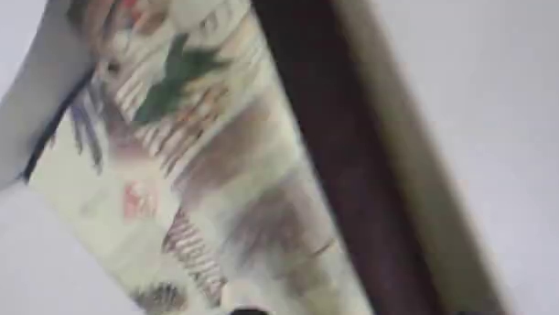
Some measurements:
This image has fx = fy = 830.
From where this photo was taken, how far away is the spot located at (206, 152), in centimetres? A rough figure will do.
26
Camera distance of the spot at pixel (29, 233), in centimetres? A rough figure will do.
32
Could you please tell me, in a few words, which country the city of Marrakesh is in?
It is in Morocco.
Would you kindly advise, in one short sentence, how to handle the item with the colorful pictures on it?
Please hold it gently by its edges so the pictured surface isn't creased or scratched.
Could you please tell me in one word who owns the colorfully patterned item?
Unknown
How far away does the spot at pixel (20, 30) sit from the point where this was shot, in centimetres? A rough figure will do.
30
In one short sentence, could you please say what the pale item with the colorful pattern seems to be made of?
It may be printed paper or card, though the blur makes it hard to be certain.
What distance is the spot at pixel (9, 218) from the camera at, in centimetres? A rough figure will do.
33
